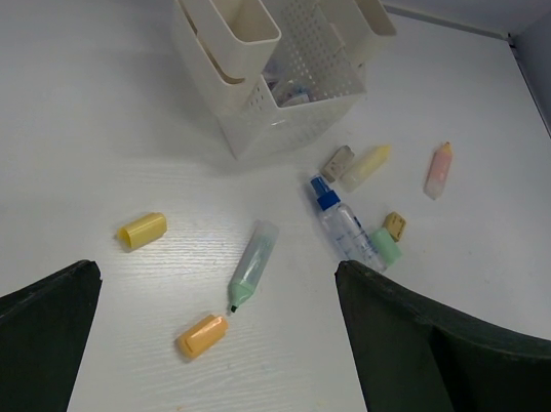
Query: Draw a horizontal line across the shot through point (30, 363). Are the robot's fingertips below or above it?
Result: above
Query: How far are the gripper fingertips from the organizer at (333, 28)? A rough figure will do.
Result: 15 inches
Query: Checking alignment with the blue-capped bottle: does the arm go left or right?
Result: right
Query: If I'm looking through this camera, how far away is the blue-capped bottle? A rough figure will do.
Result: 17 inches
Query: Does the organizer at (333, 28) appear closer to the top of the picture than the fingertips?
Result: yes
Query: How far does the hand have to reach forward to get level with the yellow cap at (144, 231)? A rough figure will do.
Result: 6 inches
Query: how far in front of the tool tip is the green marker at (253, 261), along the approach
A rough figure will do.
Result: 6 inches
